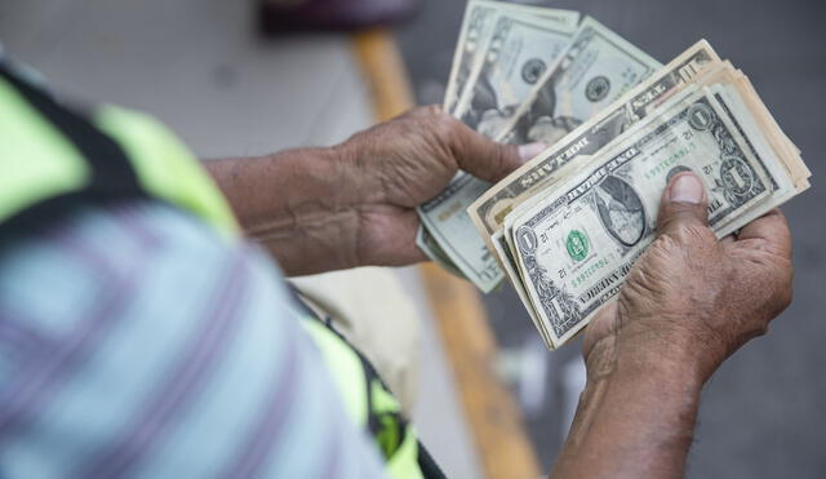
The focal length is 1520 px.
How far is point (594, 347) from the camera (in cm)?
68.9
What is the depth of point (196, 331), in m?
0.469
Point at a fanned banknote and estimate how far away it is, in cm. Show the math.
Position in the image: (627, 193)
Edge pixels: (514, 283), (764, 118)
Size in pixels = √((764 - 514)² + (283 - 118)²) = 300 px
Actual size ≈ 14.9 cm
Distance = focal length · actual size / size in pixels = 1520 · 14.9 / 300 = 75.5 cm
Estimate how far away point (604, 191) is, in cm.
76.4
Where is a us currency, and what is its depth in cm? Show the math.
Position in the image: (476, 187)
Edge pixels: (445, 252), (611, 32)
Size in pixels = √((611 - 445)² + (252 - 32)²) = 276 px
Actual size ≈ 14.9 cm
Distance = focal length · actual size / size in pixels = 1520 · 14.9 / 276 = 82.1 cm
